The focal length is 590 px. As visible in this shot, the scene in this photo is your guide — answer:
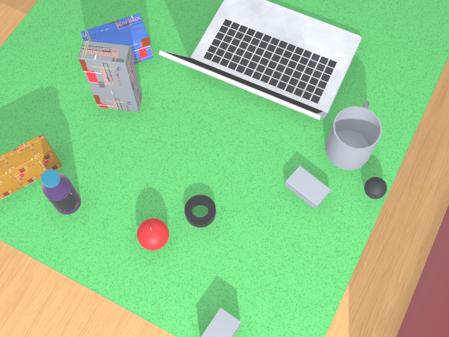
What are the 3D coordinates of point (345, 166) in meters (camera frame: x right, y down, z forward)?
(0.239, -0.003, 1.168)

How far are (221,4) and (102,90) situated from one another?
13.92 inches

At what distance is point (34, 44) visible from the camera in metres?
1.299

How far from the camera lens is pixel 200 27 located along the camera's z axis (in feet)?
4.318

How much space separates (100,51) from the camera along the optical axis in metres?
1.073

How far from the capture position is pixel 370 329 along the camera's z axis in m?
1.778

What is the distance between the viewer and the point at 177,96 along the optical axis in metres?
1.247

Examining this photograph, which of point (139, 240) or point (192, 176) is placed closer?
point (139, 240)

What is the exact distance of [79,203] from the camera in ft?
3.764

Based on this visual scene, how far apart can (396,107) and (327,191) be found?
0.256m

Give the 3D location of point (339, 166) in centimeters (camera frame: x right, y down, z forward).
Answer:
(22.9, -0.3, 117.7)

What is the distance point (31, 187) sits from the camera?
3.831ft

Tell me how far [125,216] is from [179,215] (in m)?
0.103

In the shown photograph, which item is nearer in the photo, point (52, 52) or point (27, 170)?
point (27, 170)

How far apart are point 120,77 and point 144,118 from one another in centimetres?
13.6

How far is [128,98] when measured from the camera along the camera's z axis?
3.884 ft

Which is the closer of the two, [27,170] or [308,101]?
[27,170]
